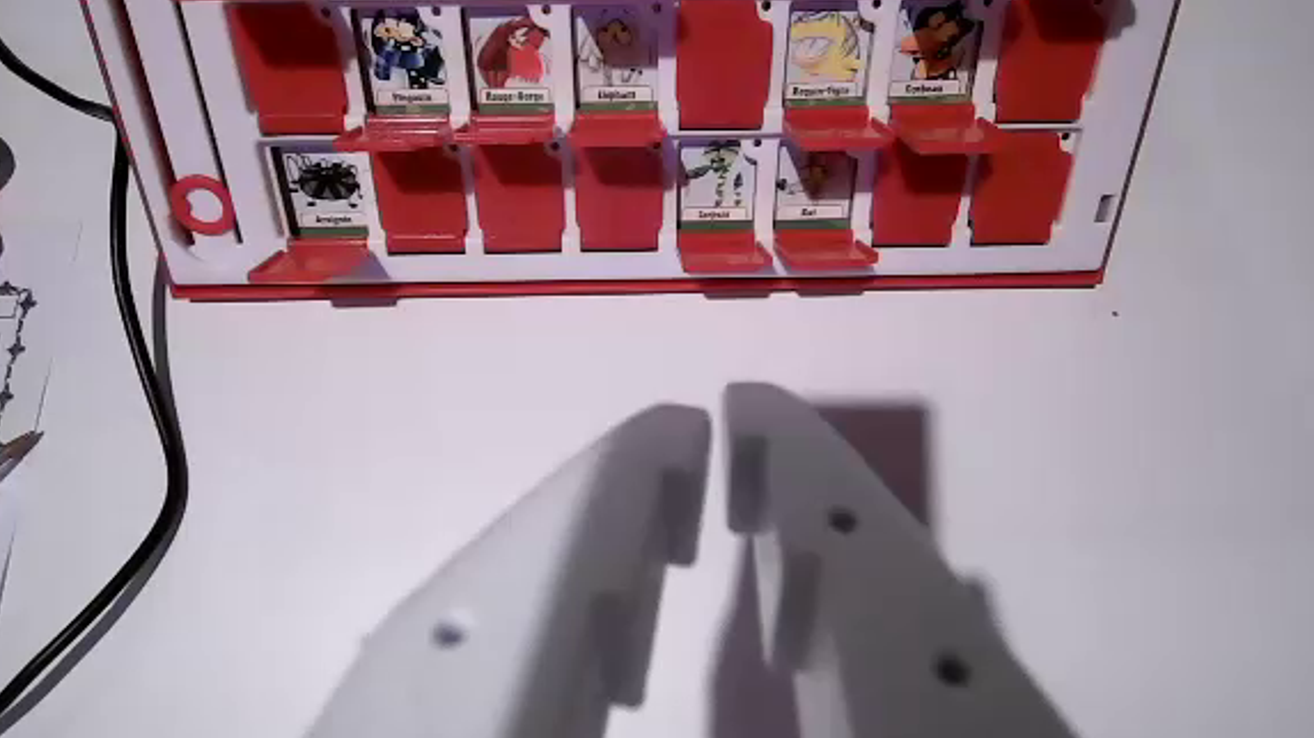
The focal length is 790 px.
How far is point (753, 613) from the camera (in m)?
0.234
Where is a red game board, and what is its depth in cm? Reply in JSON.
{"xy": [627, 278], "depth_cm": 27.4}
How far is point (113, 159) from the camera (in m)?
0.285
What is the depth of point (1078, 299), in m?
0.273
